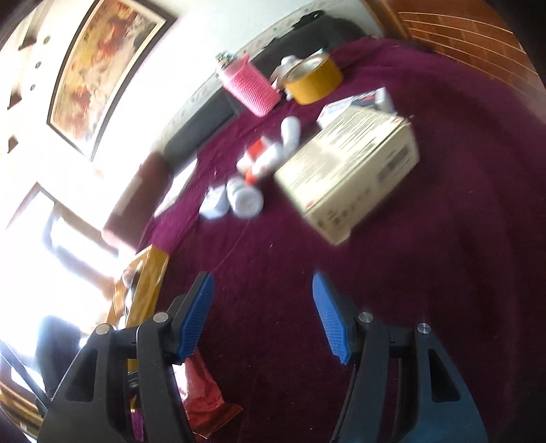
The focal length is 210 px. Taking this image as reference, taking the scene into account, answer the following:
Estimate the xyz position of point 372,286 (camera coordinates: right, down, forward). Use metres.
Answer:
(0.064, 0.036, 0.107)

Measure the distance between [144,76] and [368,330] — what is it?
199.1 cm

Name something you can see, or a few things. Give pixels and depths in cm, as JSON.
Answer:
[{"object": "box", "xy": [351, 177], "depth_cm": 10.9}, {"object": "bottles", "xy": [249, 194], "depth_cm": 21.2}]

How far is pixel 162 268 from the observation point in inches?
13.37

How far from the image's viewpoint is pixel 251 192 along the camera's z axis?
0.213 meters

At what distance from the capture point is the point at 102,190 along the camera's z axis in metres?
2.146

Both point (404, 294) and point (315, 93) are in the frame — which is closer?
point (404, 294)

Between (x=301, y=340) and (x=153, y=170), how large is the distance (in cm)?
189.7

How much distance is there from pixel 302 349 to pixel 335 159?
0.406 feet

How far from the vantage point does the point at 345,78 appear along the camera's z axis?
26.5 cm

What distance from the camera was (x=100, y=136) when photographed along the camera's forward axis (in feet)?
5.131

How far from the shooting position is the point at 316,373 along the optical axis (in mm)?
98

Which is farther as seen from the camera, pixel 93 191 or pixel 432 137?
pixel 93 191

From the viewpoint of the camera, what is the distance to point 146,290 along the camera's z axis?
0.302m

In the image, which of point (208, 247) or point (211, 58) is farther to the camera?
point (211, 58)

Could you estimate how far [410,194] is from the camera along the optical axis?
0.115 metres

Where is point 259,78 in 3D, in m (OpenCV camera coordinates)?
(-0.006, -0.306, 0.363)

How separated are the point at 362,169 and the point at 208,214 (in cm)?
22.1
